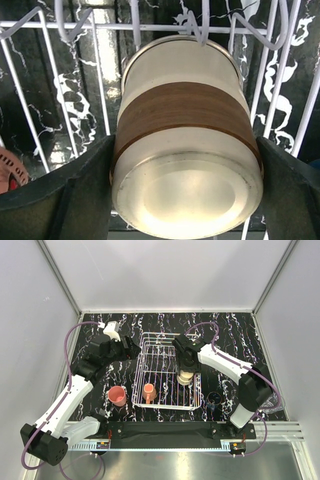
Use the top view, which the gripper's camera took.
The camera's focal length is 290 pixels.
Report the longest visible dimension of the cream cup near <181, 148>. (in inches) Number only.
4.2
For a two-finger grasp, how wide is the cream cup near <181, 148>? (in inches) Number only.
2.3
